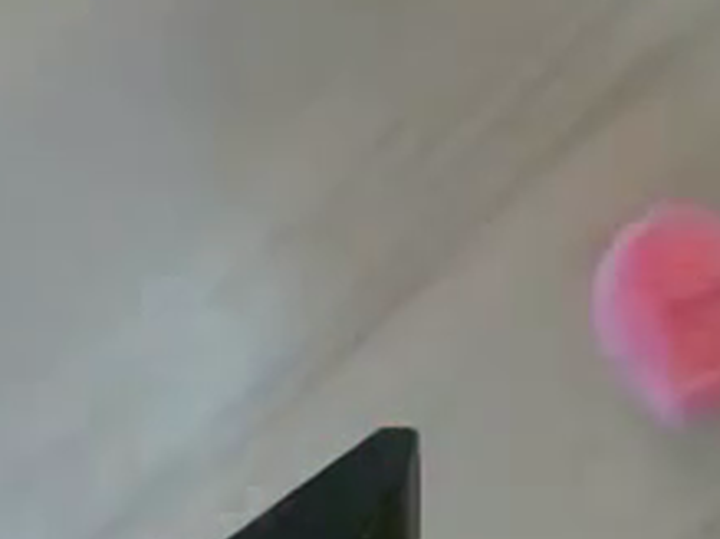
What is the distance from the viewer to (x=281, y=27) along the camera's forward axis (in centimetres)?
18.5

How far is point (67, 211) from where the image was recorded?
7.83 inches

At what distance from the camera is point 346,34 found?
184mm

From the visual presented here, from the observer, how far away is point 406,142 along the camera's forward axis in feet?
0.614

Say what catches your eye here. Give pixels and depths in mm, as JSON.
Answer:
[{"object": "small pink fruit", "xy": [692, 313], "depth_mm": 178}]

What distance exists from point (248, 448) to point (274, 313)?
0.028 m

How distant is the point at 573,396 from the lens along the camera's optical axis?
0.195 meters

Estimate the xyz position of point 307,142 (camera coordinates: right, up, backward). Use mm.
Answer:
(-8, 22, -190)

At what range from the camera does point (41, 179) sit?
0.650ft

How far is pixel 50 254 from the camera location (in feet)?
0.660

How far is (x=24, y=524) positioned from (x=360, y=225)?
0.089 meters

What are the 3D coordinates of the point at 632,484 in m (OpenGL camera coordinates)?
(0.053, -0.042, -0.199)

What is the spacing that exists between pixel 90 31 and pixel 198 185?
0.031 m

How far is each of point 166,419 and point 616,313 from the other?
8.7cm

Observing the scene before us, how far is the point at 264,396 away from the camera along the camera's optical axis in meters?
0.203
